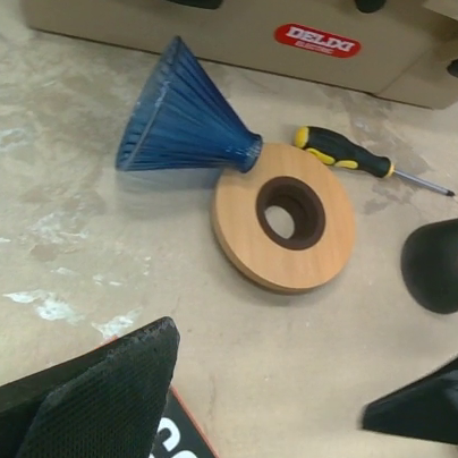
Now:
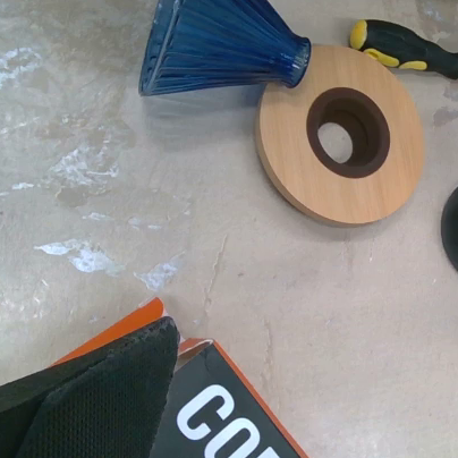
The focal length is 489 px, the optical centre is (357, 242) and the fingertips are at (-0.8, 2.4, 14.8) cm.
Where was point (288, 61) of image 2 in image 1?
[243, 151]
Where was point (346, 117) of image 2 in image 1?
[289, 201]
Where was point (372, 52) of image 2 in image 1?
[312, 151]
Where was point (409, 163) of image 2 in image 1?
[342, 241]
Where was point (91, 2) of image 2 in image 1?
[80, 98]
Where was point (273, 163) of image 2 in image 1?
[226, 234]
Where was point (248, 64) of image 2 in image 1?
[210, 150]
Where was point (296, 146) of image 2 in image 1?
[246, 220]
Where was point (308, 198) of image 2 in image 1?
[255, 264]
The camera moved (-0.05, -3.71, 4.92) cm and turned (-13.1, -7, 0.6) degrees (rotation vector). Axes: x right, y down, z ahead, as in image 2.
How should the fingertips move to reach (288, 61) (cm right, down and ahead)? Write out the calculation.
In image 1: (243, 151)
Lens distortion: small
With the camera's turn undone = (243, 151) rotated by (13.1, 7, -0.6) degrees = (297, 32)
Parallax in y = 32 - 61 = -29 px
Pixels from centre = 32 - 242 = -210 px
Depth = (focal length * move down - pixels from centre * move ahead) / parallax = (489 * (-3.71) - (-210) * 4.92) / (-29) = (-1814.19 - (-1033.2)) / (-29) = -780.99 / (-29) = 26.9 cm
Right of the camera = (x - centre x) * depth / focal length = (288 - 357) * 26.9 / 489 = -3.8 cm
Down from the camera = (y - centre y) * depth / focal length = (61 - 242) * 26.9 / 489 = -10.0 cm
Offset = (right, down, depth) - fingertips = (-3.8, -10.0, 26.9) - (-0.8, 2.4, 14.8) = (-3.0, -12.4, 12.1) cm
Between the fingers? no
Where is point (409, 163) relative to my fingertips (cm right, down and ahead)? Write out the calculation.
In image 1: (342, 241)
Lens distortion: small
With the camera's turn undone = (342, 241) rotated by (13.1, 7, -0.6) degrees = (402, 127)
Parallax in y = 127 - 163 = -36 px
Pixels from centre = 127 - 242 = -115 px
Depth = (focal length * move down - pixels from centre * move ahead) / parallax = (489 * (-3.71) - (-115) * 4.92) / (-36) = (-1814.19 - (-565.8)) / (-36) = -1248.39 / (-36) = 34.7 cm
Right of the camera = (x - centre x) * depth / focal length = (409 - 357) * 34.7 / 489 = 3.7 cm
Down from the camera = (y - centre y) * depth / focal length = (163 - 242) * 34.7 / 489 = -5.6 cm
Offset = (right, down, depth) - fingertips = (3.7, -5.6, 34.7) - (-0.8, 2.4, 14.8) = (4.5, -8.0, 19.9) cm
Between the fingers? no
